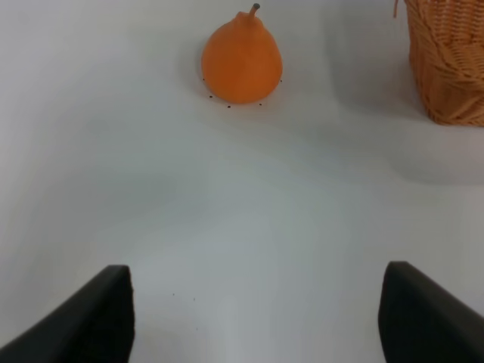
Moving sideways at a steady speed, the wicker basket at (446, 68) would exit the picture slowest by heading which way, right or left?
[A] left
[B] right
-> A
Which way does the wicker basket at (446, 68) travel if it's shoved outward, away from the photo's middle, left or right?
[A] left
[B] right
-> B
